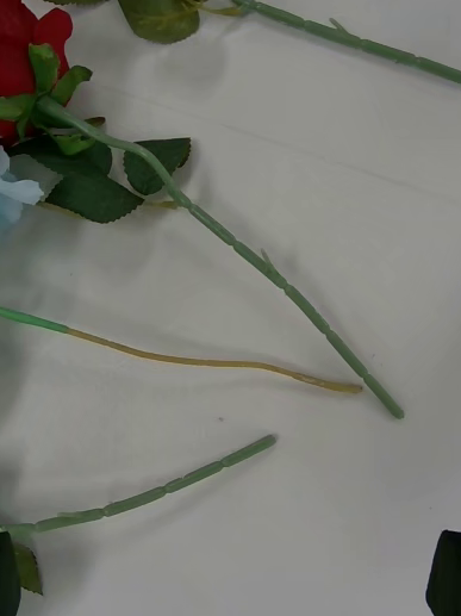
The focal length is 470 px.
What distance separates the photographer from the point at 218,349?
26.0 centimetres

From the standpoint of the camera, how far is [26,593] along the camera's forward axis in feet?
0.83

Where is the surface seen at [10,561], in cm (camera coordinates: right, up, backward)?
(-4.8, -5.5, -9.9)

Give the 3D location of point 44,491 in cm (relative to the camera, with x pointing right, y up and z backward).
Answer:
(-10.3, -10.2, -25.6)

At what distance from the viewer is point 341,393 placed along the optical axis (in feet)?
0.84

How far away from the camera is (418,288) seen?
26.1 centimetres

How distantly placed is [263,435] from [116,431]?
8.2 centimetres

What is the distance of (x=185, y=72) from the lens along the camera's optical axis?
0.893ft

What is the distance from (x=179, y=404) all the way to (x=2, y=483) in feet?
0.36

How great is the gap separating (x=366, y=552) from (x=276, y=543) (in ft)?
0.16

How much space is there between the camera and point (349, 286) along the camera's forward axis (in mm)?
262

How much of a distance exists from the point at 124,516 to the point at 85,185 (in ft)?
0.59

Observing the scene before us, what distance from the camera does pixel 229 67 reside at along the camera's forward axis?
0.892ft

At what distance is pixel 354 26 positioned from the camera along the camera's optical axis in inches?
10.72

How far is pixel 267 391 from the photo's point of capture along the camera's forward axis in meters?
0.26

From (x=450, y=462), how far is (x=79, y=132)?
26.9 centimetres

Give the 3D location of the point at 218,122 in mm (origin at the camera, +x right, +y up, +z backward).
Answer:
(-7, 107, -270)

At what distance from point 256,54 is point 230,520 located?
0.27 meters
